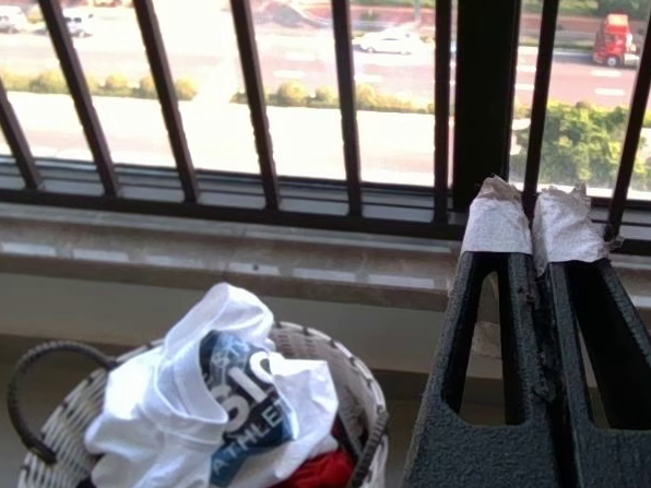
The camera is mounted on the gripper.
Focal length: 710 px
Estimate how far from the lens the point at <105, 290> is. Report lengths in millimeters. It's 1193 mm away.
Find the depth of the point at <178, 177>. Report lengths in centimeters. That's 110.6 cm.
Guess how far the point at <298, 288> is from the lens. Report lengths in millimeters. About 1074 mm.
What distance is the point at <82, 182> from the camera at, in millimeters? 1189 mm.
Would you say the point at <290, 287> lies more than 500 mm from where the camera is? yes
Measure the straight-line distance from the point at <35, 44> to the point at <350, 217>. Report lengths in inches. I'd say 19.2 in.
